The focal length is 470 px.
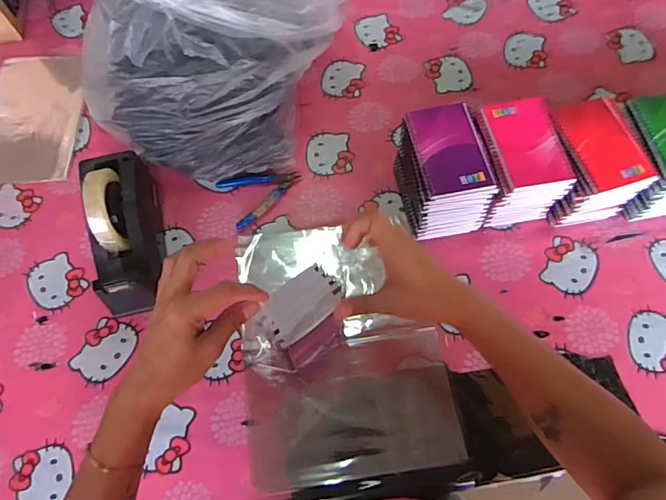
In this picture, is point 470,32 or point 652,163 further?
point 470,32

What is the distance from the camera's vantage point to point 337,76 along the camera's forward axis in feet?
2.653

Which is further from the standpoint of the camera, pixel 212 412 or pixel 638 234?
pixel 638 234

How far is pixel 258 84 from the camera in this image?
0.660 meters

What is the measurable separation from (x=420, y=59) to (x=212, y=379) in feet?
2.041

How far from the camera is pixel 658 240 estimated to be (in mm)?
681

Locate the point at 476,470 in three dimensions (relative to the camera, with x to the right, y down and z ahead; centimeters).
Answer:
(17.0, 26.2, 56.0)

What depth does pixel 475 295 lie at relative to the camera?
436 millimetres

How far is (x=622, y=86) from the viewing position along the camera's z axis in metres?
0.795

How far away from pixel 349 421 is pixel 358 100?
0.506 m

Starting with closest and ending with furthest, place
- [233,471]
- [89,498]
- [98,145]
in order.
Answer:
[89,498] → [233,471] → [98,145]

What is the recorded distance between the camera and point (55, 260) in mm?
683

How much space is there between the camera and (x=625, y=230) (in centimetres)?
68.4

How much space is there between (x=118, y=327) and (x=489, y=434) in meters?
0.498

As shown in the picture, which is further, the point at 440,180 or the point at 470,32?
the point at 470,32

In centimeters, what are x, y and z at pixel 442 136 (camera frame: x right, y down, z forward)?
(13.7, -14.2, 59.0)

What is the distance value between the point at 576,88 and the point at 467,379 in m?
0.536

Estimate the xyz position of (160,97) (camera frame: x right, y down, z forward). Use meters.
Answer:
(-0.225, -0.199, 0.616)

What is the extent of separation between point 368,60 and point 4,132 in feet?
2.036

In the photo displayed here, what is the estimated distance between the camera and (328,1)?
0.661m

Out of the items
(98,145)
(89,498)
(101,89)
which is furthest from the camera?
(98,145)

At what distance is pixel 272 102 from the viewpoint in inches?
27.27

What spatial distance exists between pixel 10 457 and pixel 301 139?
22.77 inches
